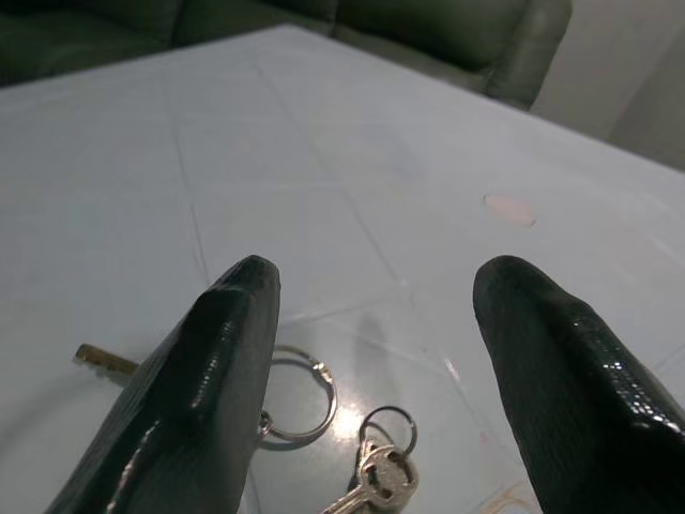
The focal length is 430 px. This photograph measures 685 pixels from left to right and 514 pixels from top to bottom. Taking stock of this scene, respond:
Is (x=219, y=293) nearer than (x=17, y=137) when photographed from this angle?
Yes

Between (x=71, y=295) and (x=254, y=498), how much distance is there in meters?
0.116

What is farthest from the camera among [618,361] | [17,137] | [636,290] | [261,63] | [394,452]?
[261,63]

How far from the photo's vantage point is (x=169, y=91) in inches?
14.85

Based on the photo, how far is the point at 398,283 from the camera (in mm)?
262

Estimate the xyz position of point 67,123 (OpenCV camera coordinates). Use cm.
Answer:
(-18.6, -9.0, 29.0)

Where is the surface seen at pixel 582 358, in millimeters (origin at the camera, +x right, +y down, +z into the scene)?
(35, 15, 64)

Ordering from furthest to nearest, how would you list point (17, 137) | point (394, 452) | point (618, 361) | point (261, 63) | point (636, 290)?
point (261, 63), point (636, 290), point (17, 137), point (394, 452), point (618, 361)

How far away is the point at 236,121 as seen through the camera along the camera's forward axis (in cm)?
37.0

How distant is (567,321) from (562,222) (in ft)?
1.239

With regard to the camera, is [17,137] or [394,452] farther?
[17,137]

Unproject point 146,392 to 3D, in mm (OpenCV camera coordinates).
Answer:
(-27, 18, 59)

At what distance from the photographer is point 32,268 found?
0.191 metres

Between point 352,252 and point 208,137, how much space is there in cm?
15.3

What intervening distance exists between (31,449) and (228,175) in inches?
7.90

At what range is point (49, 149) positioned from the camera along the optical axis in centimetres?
26.2

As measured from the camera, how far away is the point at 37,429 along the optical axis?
0.144m

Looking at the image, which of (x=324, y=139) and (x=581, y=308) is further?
(x=324, y=139)

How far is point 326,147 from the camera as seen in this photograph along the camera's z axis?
38.2cm

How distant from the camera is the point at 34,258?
19.6cm

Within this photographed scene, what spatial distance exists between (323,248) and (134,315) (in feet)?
0.378

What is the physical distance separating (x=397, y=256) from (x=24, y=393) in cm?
20.4

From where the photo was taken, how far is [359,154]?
39.0cm
